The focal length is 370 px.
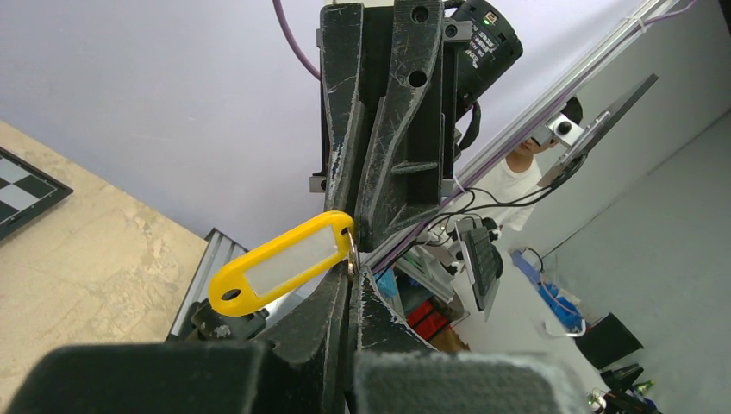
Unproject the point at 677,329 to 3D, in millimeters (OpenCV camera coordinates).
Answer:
(1790, 698, 2137)

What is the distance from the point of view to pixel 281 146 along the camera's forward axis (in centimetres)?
69.8

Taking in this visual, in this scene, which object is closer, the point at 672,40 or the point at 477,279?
the point at 477,279

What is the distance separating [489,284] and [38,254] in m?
0.735

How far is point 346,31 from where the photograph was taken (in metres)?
0.170

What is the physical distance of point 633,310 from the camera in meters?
2.355

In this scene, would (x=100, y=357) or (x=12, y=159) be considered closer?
(x=100, y=357)

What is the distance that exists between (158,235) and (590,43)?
84.1 cm

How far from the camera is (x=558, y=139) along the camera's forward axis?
68.3 centimetres

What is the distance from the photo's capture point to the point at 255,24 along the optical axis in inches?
23.27

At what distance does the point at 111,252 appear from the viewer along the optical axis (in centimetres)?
56.1

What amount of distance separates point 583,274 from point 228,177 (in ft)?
9.120

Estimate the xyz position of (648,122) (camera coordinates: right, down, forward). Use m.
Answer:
(1.936, -0.609, 2.555)

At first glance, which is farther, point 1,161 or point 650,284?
point 650,284

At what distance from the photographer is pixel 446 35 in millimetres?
184

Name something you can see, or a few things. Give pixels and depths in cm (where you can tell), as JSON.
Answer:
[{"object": "keyring", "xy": [353, 255]}, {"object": "yellow tag", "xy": [280, 274], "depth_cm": 12.5}]

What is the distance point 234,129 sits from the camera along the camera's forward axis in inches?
26.43

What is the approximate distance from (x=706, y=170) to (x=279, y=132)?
10.182 feet
